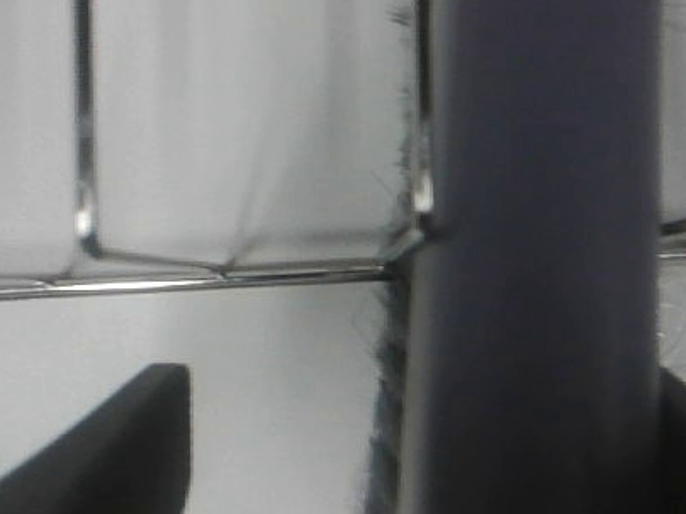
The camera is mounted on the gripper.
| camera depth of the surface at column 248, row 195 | 20.1 centimetres |
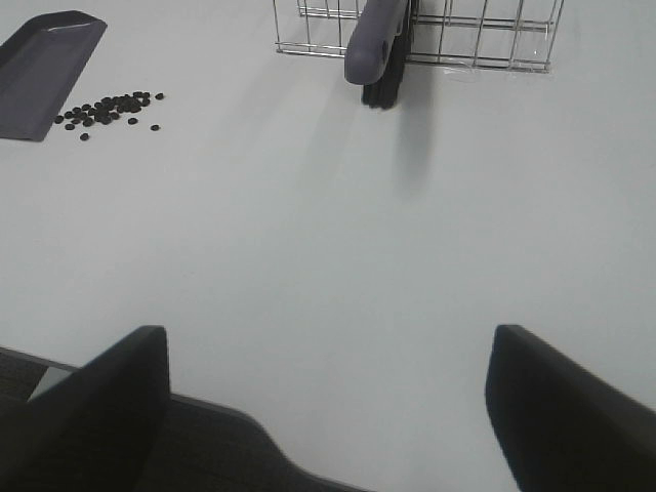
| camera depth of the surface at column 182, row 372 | 35.9 centimetres |
